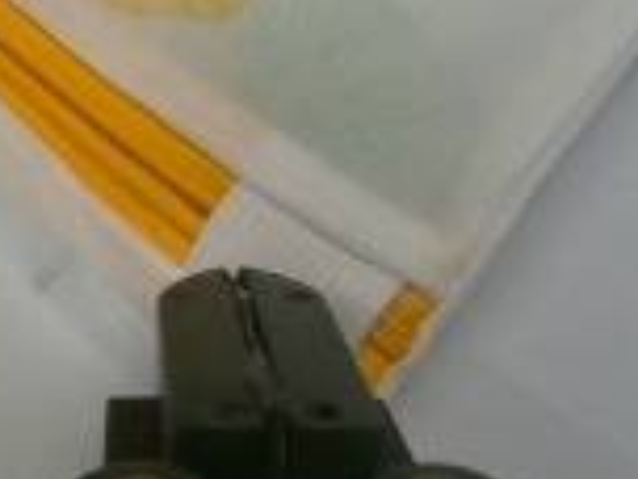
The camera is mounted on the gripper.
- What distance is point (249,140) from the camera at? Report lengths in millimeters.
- 105 mm
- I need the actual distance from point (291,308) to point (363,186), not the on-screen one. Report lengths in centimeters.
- 2.0 cm
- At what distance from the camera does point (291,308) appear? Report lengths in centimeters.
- 8.6 cm
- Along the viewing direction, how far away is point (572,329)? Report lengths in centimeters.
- 11.2 cm
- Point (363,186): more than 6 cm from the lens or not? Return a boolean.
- true
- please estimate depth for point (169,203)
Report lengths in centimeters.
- 10.2 cm
